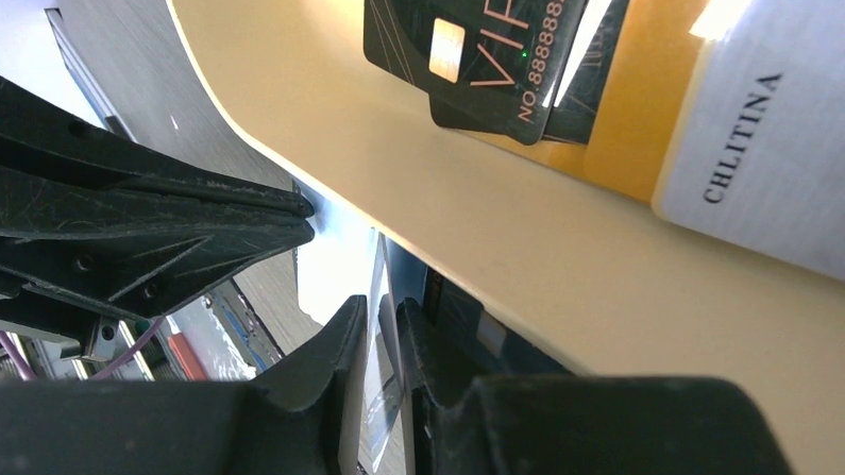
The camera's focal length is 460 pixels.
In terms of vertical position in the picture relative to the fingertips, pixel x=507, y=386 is further down.
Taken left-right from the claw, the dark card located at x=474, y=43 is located 19 mm right.
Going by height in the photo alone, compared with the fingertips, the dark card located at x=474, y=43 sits higher.
